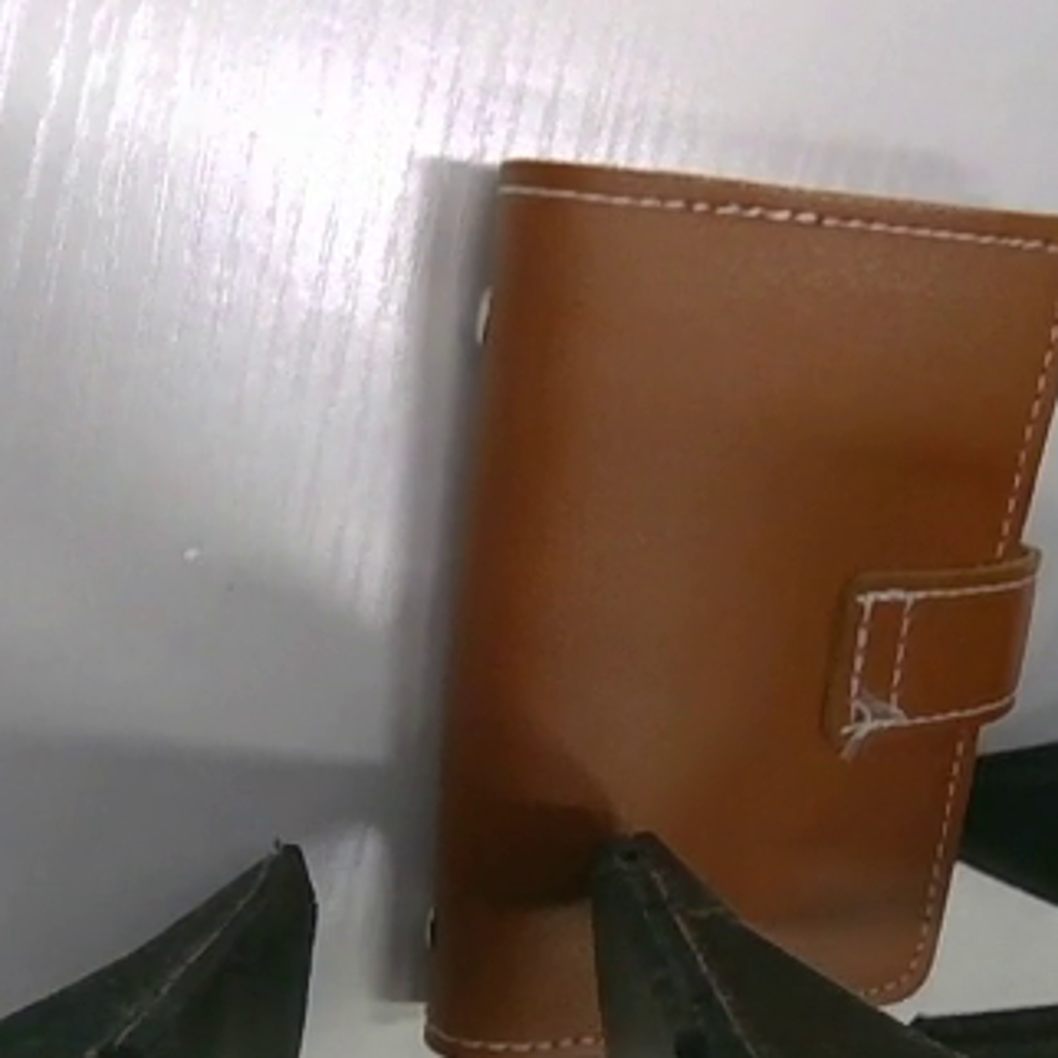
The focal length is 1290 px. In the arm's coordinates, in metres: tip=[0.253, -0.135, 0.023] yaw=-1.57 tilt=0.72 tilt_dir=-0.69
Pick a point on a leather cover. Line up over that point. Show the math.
Leather cover: pixel (750, 570)
Going straight down, the gripper lands at: (431, 857)
Error right in the image ≈ 0.035 m
Error up in the image ≈ 0.033 m
Image right, in the arm's axes = (cos(yaw), sin(yaw)) = (cos(-1.57), sin(-1.57)) = (0.001, -1.000)
Image up, in the arm's axes = (-sin(yaw), cos(yaw)) = (1.000, 0.001)
Move = error right × image right + error up × image up = 0.035 × (0.001, -1.000) + 0.033 × (1.000, 0.001) = (0.033, -0.035) m
Goal = tip + move = (0.253, -0.135) + (0.033, -0.035) = (0.286, -0.170) m
Length of the move = √(0.033² + (-0.035)²) = 0.048 m
Lined up already (within 0.02 m)? 0.048 ≥ 0.02, so no
